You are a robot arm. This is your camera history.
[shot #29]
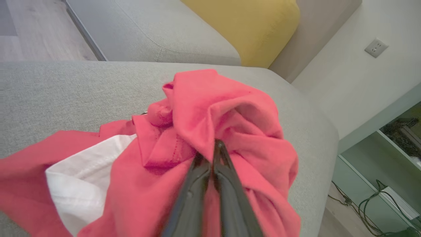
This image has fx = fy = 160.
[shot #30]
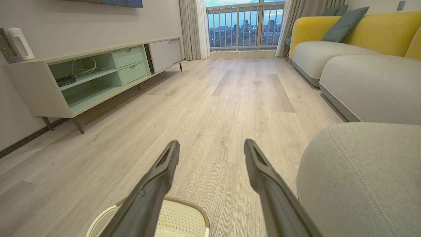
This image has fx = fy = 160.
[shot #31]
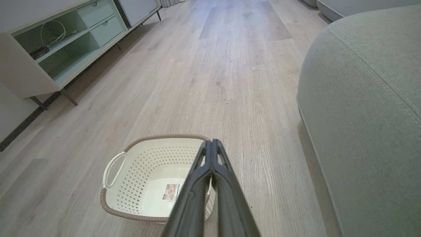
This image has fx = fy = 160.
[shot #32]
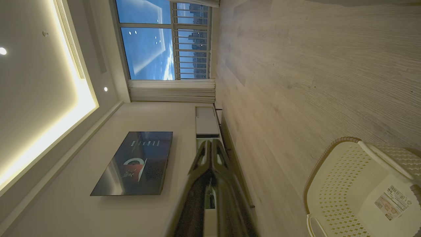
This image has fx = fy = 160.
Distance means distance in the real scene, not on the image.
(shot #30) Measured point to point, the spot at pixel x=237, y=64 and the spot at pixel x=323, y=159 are 2805 mm apart.
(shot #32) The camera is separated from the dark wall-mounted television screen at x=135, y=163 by 1977 mm.
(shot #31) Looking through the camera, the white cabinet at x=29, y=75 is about 913 mm away.
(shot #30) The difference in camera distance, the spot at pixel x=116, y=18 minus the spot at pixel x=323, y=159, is 1306 mm.
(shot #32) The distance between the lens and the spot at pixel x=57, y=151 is 2220 mm.
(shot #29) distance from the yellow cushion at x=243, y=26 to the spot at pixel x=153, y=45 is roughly 579 mm
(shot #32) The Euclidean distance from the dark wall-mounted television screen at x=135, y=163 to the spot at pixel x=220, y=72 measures 2101 mm.
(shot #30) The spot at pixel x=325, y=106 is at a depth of 1291 mm.
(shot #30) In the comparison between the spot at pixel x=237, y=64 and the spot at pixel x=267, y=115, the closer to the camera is the spot at pixel x=267, y=115.
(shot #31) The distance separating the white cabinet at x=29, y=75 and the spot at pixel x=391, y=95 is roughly 1498 mm.
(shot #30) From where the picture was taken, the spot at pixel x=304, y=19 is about 2375 mm away.
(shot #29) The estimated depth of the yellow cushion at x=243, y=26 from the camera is 884 mm.
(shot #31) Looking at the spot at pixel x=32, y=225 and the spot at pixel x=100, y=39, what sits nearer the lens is the spot at pixel x=32, y=225.
